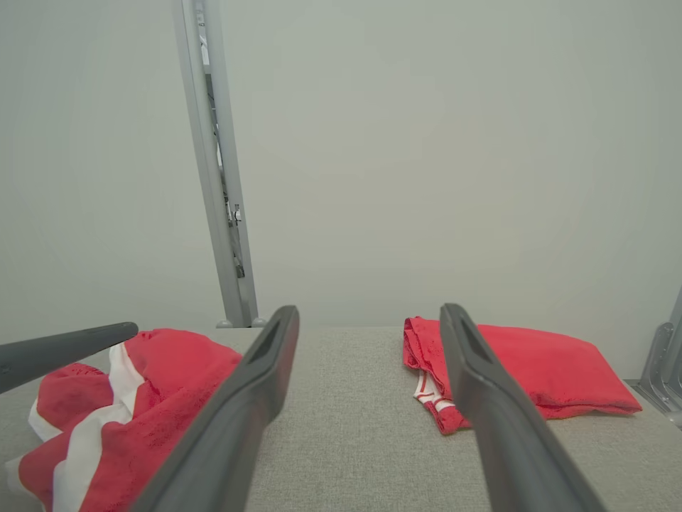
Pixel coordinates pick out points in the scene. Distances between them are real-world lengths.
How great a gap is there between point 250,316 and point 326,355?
450mm

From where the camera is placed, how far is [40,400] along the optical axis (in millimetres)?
307

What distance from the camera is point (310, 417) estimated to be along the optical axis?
0.328 meters

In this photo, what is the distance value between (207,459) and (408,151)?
69.9 centimetres

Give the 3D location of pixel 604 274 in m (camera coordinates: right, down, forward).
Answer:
(0.591, 0.041, 0.745)

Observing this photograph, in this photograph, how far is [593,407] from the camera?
321mm

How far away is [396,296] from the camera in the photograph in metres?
0.799

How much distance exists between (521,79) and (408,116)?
0.733 ft

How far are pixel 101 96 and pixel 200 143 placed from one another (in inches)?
7.91

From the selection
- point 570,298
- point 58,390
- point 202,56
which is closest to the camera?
point 58,390

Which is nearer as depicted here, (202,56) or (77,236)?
(202,56)

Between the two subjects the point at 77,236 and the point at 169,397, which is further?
the point at 77,236

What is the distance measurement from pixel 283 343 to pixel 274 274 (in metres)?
0.722

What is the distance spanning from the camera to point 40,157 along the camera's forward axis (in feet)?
2.389

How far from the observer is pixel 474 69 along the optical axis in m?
0.642

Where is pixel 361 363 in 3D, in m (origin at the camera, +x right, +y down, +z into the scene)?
(0.025, 0.128, 0.419)

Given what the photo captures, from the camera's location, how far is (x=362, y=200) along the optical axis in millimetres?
735

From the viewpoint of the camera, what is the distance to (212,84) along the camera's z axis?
691 millimetres

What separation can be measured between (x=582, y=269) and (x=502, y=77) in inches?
17.62

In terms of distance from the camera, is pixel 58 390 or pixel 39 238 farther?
pixel 39 238

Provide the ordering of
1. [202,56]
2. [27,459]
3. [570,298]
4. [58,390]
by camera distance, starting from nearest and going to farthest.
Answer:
[27,459] < [58,390] < [202,56] < [570,298]

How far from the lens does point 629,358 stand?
0.807 meters

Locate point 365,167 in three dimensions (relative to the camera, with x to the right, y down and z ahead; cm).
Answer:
(5.1, -17.9, 71.4)
